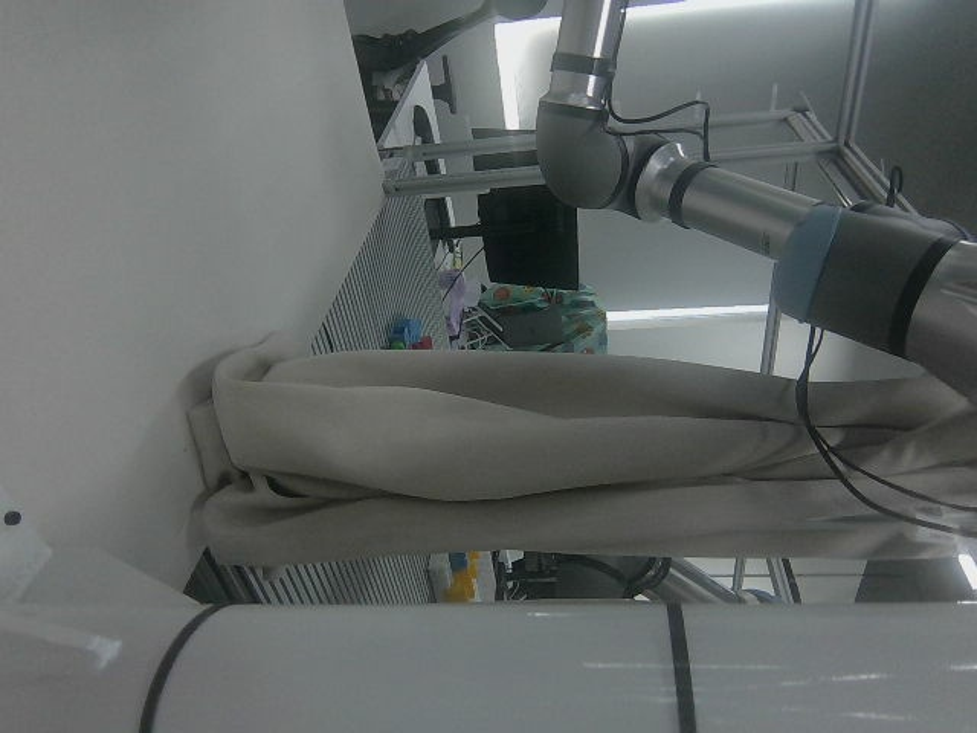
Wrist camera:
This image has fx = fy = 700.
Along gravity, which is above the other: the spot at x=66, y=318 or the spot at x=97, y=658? the spot at x=97, y=658
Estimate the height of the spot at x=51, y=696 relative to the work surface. 15.3 cm
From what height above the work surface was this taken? 40.6 cm
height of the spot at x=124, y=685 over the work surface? 18.9 cm
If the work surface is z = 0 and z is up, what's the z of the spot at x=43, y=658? 14.2 cm
